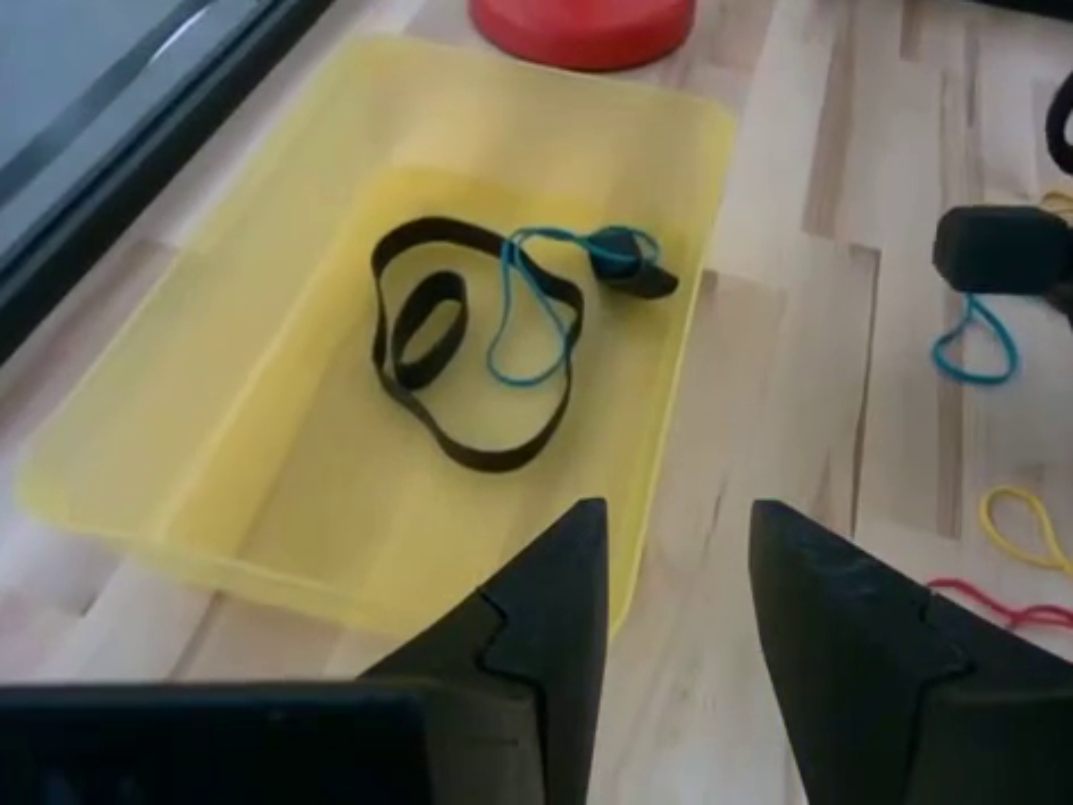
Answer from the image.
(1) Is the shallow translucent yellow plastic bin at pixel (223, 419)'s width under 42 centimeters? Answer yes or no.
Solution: yes
